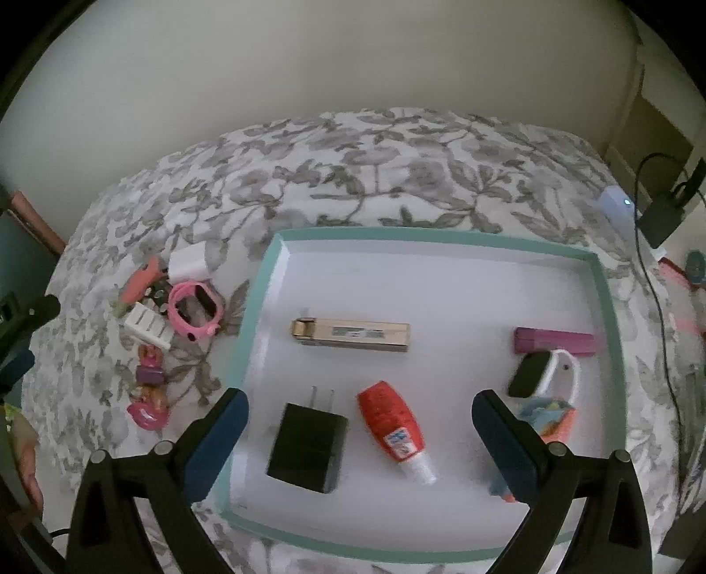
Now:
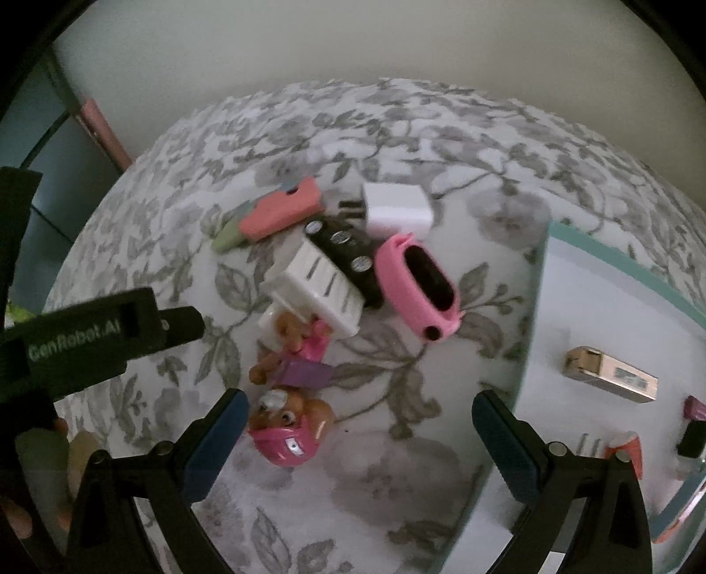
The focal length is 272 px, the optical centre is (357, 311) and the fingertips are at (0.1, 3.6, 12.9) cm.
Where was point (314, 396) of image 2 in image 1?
[161, 389]
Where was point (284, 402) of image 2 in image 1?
[141, 392]
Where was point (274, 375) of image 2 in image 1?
[138, 380]
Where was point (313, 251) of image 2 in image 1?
[141, 307]
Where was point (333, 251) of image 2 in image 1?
[158, 302]
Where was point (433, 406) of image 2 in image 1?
[216, 382]
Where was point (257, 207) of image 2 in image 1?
[129, 283]
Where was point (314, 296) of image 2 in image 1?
[141, 332]
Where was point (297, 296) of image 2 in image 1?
[136, 335]
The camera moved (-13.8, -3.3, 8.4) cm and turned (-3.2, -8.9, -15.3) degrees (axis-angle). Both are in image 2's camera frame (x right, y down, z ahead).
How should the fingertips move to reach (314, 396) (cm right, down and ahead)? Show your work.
Match in image 1: (161, 389)
Lens distortion: too large to triangulate
Depth ~ 15.0 cm
Right of the camera ~ -2.5 cm
Down from the camera ~ 4.9 cm
From the fingertips = (right, down, depth) - fingertips = (-2.5, 4.9, 15.0) - (0.1, 3.6, 12.9) = (-2.6, 1.3, 2.1) cm
Is that point where the fingertips would close? no
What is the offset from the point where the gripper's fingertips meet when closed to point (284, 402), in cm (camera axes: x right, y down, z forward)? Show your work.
Match in image 1: (141, 392)
Lens distortion: too large to triangulate
Depth ~ 12.4 cm
Right of the camera ~ -3.5 cm
Down from the camera ~ 4.4 cm
From the fingertips = (right, down, depth) - fingertips = (-3.5, 4.4, 12.4) - (0.1, 3.6, 12.9) = (-3.6, 0.8, -0.5) cm
Is that point where the fingertips would close? maybe
